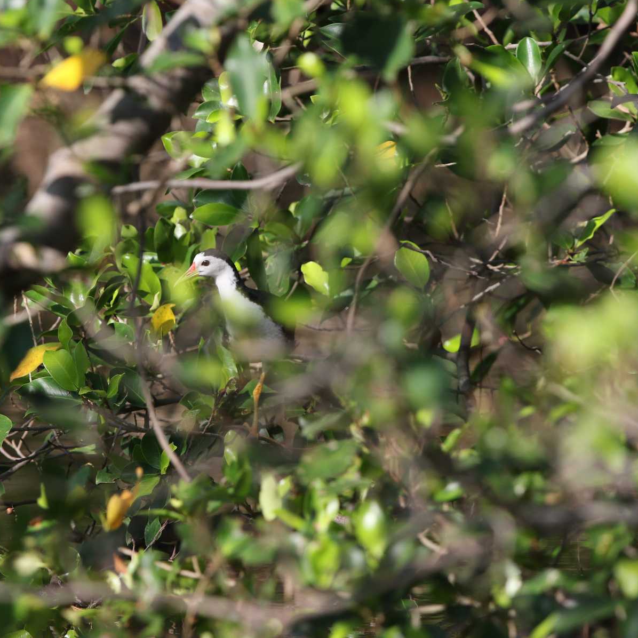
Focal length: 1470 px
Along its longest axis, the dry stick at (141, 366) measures 0.36 m.
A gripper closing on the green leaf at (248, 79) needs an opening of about 0.05 m.
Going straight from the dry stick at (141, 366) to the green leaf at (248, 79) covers 0.46 m.
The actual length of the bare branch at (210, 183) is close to 0.23 m.
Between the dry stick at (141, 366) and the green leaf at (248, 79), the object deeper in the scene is the dry stick.
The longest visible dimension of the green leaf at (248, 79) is 0.10 m.
